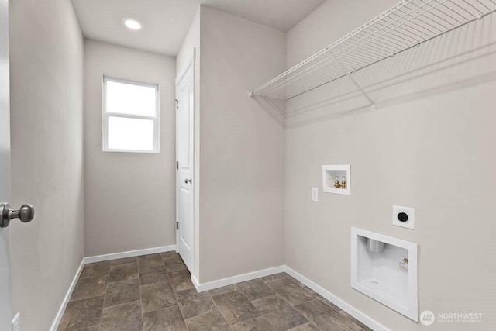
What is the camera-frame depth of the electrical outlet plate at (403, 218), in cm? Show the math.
Edge pixels: (403, 206), (403, 227)
Real span parallel to the image plane ~ 12.7 cm
Span in the image = 227 - 206 = 21 px
Focal length ~ 250 px
Depth = focal length * real span / span in the image = 250 * 12.7 / 21 = 151.2 cm
